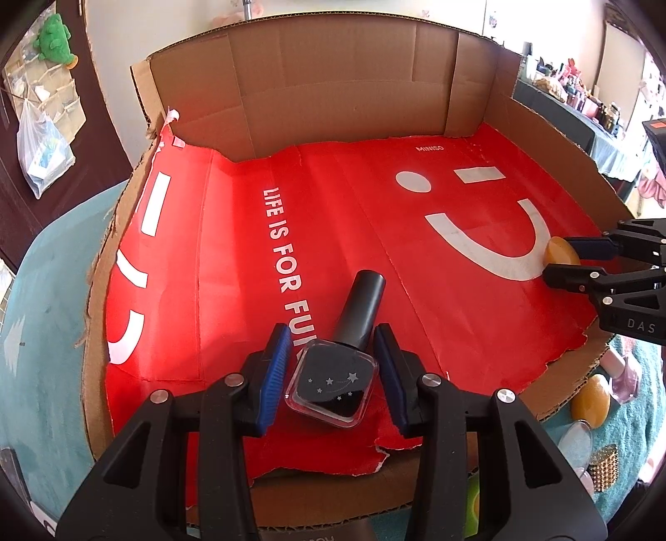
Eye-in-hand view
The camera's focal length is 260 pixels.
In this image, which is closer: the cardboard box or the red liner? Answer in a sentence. In this photo, of the cardboard box and the red liner, the one closer to the camera is the red liner.
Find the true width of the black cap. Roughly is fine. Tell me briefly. Edge to edge, the black cap spans 16 mm.
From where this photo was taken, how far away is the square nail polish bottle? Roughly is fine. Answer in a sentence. The distance between the lens and the square nail polish bottle is 95 mm.
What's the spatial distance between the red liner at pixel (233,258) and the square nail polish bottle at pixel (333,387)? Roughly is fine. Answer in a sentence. As the crow flies, the red liner to the square nail polish bottle is 101 mm.
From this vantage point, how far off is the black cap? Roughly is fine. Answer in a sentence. The camera is separated from the black cap by 119 mm.
